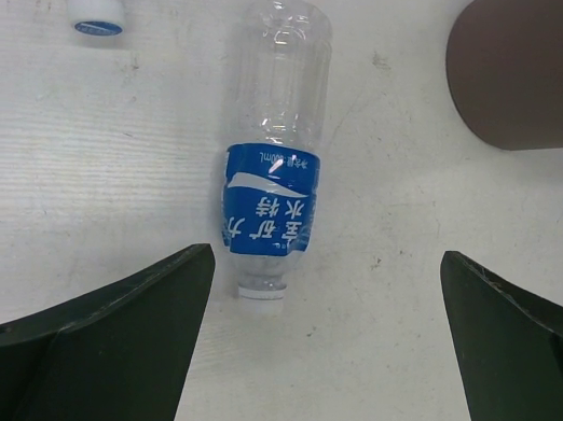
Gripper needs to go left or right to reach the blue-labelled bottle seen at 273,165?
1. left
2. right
1

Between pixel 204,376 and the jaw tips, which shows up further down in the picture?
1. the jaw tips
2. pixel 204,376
2

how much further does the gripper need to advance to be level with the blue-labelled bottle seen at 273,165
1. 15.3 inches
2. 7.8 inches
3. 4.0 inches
3

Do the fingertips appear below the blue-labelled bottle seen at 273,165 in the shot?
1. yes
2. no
1

